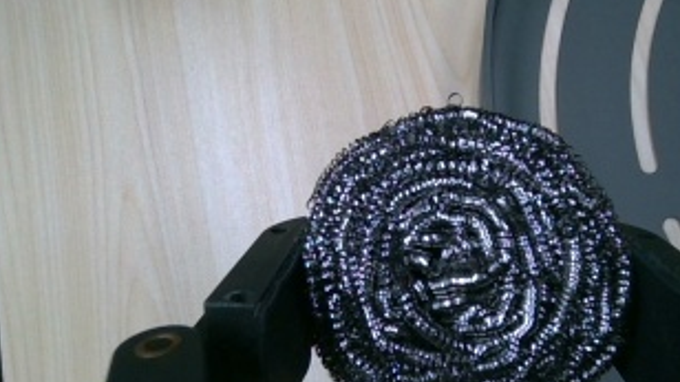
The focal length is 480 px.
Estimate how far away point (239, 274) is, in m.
0.076
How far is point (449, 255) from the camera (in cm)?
7.7
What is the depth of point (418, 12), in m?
0.227
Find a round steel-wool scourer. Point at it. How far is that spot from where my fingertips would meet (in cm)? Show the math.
Where the fingertips would meet: pixel (445, 250), depth ≈ 11.2 cm
Round steel-wool scourer: pixel (469, 261), depth ≈ 7.6 cm
Ahead = object depth − fingertip depth = 7.6 − 11.2 = -3.6 cm
Right of the fingertips ≈ 0.1 cm
Down from the fingertips ≈ -0.1 cm
Distance = √(ahead² + right² + down²) = √((-3.6)² + 0.1² + (-0.1)²) = 3.6 cm
